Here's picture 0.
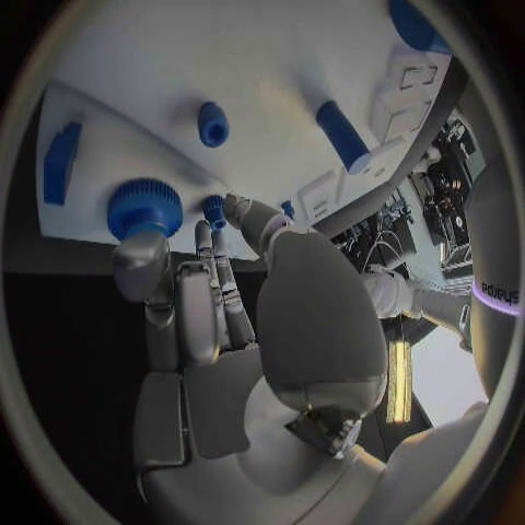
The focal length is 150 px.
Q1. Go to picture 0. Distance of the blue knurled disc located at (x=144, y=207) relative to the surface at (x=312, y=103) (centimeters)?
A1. 12.1

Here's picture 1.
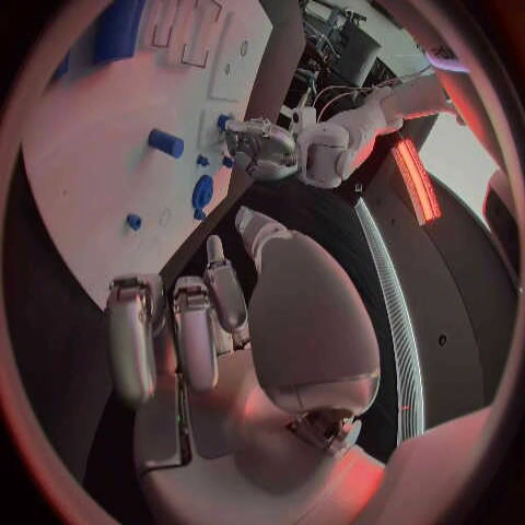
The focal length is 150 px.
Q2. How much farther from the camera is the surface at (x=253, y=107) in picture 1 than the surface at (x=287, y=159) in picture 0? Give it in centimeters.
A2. 18.7

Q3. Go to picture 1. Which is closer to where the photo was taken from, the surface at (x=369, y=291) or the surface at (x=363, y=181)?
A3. surface at (x=369, y=291)

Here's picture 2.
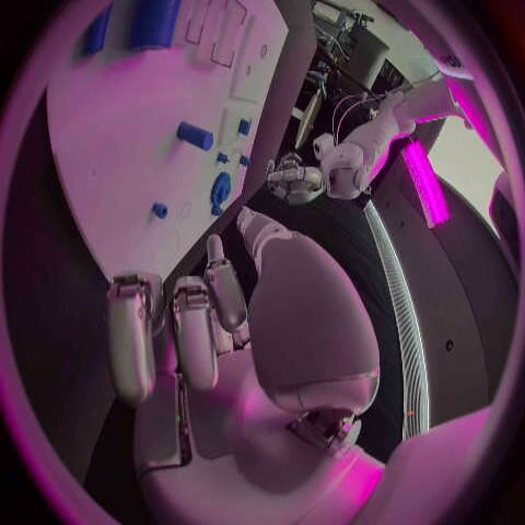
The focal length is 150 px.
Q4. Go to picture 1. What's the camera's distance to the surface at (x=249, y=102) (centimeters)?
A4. 26.9

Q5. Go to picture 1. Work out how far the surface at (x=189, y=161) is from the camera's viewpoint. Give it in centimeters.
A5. 19.8

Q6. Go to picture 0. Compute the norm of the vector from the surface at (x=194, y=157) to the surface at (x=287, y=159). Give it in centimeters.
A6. 7.4

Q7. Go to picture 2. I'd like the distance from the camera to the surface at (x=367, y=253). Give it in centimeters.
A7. 172.1

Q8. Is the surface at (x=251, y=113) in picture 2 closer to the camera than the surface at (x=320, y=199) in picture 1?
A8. Yes.

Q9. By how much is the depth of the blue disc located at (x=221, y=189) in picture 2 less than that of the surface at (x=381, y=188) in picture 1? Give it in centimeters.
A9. 172.9

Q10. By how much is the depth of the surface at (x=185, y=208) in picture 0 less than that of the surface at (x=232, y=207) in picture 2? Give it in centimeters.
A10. 32.3

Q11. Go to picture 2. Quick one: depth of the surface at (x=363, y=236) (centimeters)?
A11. 193.5

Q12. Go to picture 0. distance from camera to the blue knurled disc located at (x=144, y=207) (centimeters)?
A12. 8.2

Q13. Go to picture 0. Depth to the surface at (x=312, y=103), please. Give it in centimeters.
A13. 6.5

